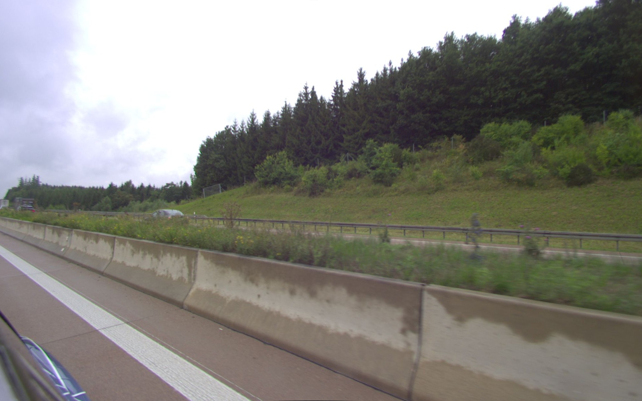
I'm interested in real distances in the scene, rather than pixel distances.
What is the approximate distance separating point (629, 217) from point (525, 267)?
77.9ft

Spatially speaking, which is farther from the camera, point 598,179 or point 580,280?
point 598,179

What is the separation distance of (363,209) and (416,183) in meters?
6.56

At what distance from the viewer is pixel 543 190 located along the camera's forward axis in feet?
85.0

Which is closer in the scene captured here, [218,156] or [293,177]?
[293,177]

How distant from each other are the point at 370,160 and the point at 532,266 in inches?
1595

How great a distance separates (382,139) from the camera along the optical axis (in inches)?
1940

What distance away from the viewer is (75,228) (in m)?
9.78

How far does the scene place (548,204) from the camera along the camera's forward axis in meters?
23.9

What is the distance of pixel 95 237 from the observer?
8087 mm

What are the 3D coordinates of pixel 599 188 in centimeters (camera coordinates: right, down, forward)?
(2012, -73, 2366)

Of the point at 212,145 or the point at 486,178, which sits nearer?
the point at 486,178

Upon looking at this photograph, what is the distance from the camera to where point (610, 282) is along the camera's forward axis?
6.99 feet

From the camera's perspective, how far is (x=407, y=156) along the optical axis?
132ft

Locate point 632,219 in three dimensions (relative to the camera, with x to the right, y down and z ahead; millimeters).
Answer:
(18552, 1165, 19580)

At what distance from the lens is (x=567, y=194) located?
79.6ft

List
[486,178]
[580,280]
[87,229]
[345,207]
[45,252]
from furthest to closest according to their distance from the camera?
[345,207] > [486,178] > [45,252] > [87,229] > [580,280]

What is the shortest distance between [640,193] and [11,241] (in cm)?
3536

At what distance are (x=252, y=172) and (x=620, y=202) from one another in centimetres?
5111

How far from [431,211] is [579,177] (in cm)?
1075

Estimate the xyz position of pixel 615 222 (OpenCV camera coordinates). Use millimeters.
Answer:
(17795, 1311, 19812)

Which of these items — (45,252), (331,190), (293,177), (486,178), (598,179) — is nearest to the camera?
(45,252)

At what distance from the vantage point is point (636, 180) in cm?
2320
